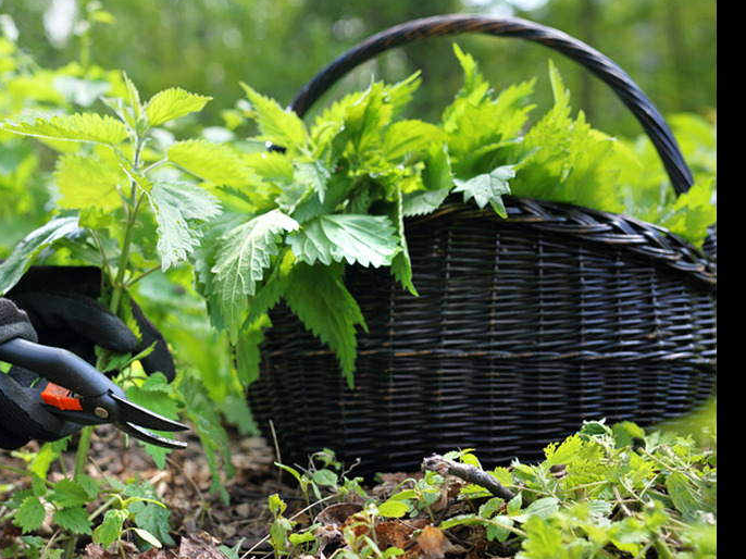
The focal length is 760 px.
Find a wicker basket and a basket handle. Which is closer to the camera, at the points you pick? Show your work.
Wicker basket: at (502, 315), depth ≈ 60.3 cm
Basket handle: at (527, 34), depth ≈ 69.4 cm
Compare the depths: 60.3 < 69.4
Closer to the camera: wicker basket
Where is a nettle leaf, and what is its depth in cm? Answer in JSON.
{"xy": [67, 127], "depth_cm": 53.0}
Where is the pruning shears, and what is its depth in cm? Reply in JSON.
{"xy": [86, 393], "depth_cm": 52.3}
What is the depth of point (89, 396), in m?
0.52
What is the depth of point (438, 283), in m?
0.61
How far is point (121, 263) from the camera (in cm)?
60.3
